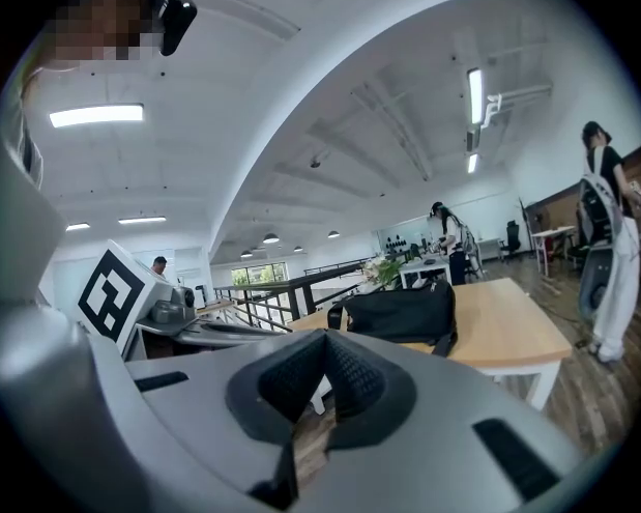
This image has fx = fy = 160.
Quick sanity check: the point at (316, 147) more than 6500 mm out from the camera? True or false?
False
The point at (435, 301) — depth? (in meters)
I'd say 0.418 m.
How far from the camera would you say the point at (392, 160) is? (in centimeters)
Its depth is about 379.0 cm.
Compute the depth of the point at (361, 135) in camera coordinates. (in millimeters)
It's roughly 2791 mm from the lens.
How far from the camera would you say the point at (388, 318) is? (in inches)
The depth is 20.5 in.
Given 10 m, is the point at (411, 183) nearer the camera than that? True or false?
True
